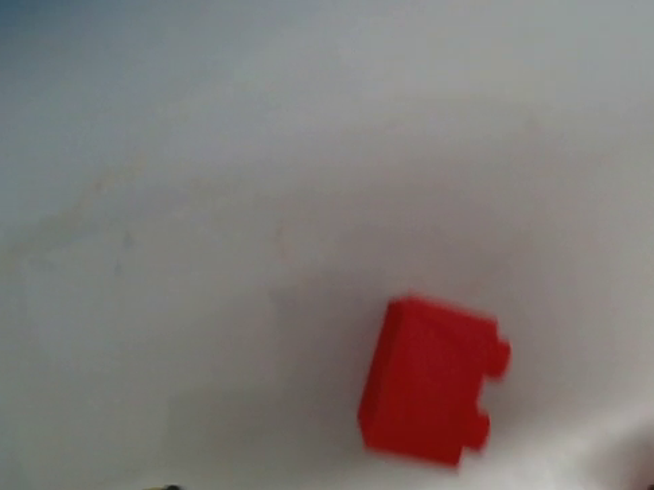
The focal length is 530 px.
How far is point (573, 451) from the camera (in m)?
0.142
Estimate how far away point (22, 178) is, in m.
0.122
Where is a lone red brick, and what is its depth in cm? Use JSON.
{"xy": [432, 381], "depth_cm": 10.5}
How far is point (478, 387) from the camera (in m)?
0.107
